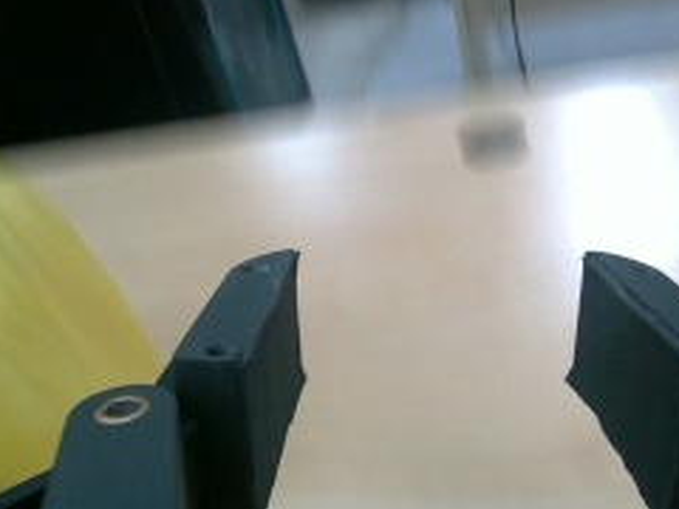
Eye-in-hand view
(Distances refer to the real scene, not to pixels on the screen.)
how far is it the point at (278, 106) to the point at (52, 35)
~68.3 cm

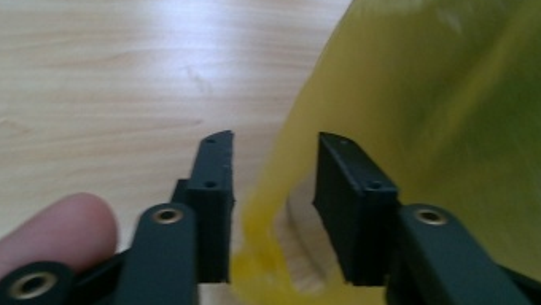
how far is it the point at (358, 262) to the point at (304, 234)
~10.5 cm

